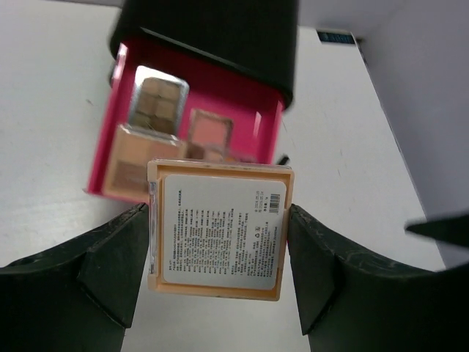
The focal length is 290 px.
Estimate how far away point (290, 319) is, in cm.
41.6
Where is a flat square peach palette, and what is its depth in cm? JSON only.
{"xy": [220, 250], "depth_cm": 14.7}
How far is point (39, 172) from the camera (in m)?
0.351
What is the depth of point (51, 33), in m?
0.406
